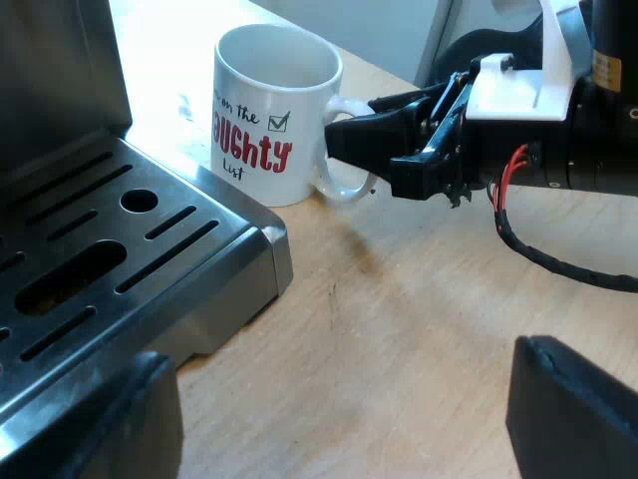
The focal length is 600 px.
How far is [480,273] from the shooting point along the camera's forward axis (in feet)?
1.35

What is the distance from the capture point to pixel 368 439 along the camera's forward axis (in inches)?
12.21

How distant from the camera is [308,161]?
39.9cm

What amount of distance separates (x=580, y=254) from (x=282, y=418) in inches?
10.28

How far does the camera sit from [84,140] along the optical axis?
343 millimetres

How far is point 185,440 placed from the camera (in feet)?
0.97

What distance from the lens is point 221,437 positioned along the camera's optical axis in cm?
29.7

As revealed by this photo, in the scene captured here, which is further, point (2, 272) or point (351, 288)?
point (351, 288)

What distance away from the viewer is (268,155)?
1.264ft

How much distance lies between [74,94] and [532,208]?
0.34 meters

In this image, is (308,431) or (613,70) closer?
(613,70)

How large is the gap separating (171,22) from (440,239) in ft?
1.12

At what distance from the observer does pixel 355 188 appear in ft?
1.48

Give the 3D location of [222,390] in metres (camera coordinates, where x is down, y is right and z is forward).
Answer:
(0.071, -0.054, 0.315)

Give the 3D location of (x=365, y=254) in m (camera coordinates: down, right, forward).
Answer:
(0.000, 0.026, 0.405)

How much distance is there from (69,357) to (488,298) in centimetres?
25.8

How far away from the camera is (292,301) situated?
0.36 meters

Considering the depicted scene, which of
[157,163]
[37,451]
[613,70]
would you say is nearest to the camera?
[37,451]

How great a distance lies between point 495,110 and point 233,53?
0.18 m

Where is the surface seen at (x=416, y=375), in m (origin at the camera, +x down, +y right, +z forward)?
(0.069, 0.050, 0.344)

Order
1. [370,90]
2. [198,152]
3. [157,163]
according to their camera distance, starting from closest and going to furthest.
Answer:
[157,163] < [198,152] < [370,90]

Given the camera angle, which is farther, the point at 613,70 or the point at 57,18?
the point at 57,18

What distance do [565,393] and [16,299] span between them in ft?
0.79
